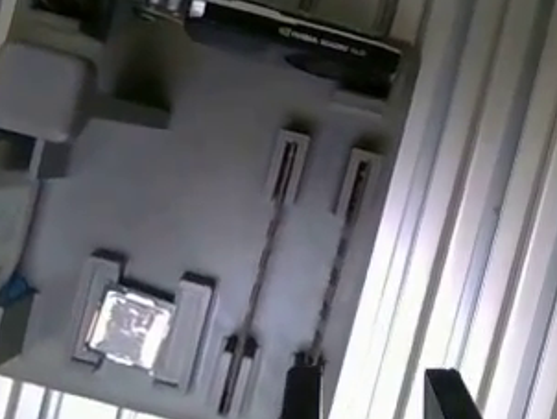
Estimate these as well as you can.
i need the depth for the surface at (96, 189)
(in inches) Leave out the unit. 14.8
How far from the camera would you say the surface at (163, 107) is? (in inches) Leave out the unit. 14.5
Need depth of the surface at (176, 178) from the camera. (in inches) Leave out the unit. 14.6
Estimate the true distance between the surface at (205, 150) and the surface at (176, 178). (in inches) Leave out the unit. 0.8
